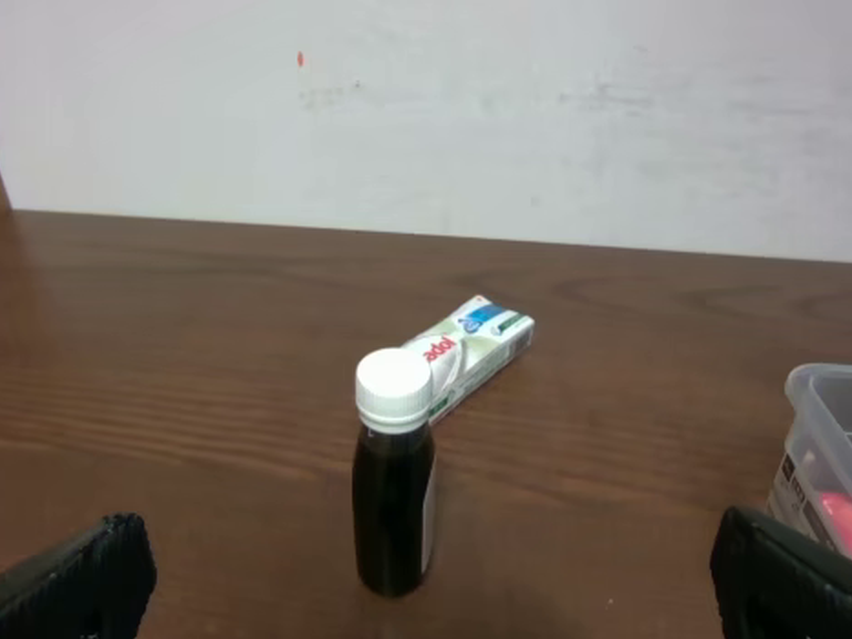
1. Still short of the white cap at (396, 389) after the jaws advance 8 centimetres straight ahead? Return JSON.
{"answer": true}
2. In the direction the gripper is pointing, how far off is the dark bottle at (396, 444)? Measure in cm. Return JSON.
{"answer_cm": 11.9}
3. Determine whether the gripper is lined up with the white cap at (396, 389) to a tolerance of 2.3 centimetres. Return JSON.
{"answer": false}
